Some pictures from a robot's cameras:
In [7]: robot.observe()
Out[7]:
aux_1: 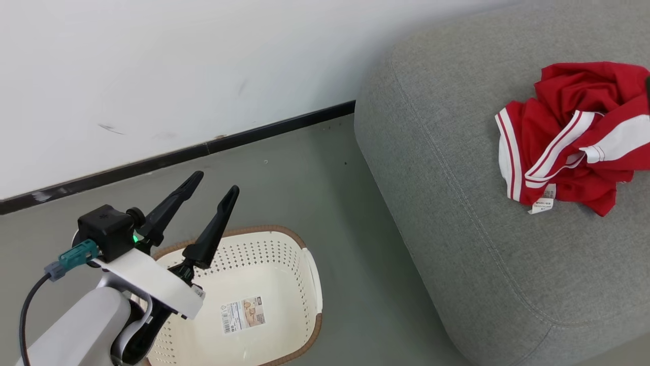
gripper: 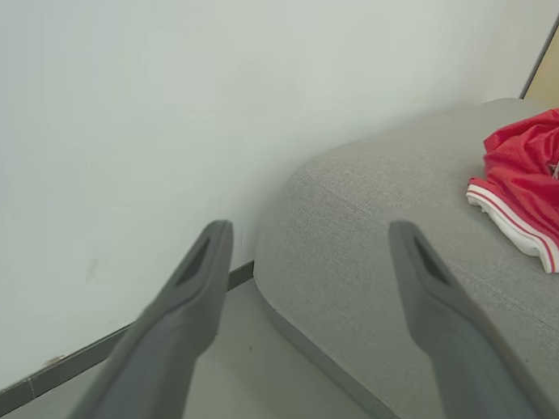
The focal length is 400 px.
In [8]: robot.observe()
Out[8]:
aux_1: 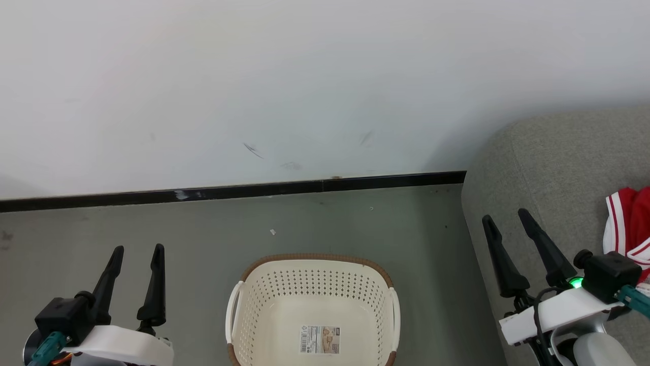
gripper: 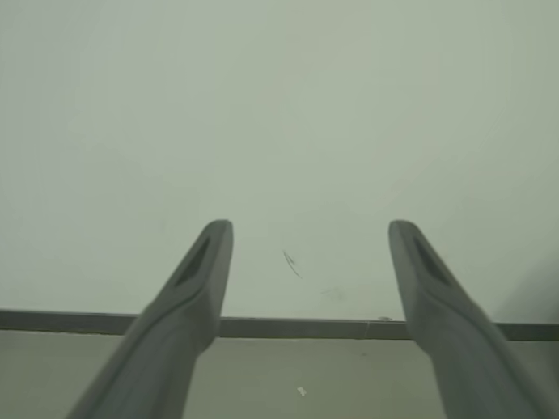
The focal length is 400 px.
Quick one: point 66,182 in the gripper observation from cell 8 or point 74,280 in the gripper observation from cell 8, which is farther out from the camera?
Point 74,280 in the gripper observation from cell 8

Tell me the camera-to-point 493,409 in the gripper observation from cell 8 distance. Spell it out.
Sixty-one millimetres

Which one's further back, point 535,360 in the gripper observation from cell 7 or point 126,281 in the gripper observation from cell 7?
Point 126,281 in the gripper observation from cell 7

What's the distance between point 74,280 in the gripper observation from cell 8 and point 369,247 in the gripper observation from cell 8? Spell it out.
Four hundred eighty-two millimetres

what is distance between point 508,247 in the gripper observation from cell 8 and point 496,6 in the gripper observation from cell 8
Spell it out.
Three hundred eighty-seven millimetres

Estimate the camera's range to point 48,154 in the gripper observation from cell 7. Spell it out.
Four hundred six millimetres

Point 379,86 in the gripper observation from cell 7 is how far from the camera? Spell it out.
Seven hundred sixty-five millimetres

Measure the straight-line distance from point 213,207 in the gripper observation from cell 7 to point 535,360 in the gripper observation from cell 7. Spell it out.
Four hundred fifty-three millimetres

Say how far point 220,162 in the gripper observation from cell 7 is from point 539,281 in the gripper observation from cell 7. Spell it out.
Four hundred twenty-three millimetres

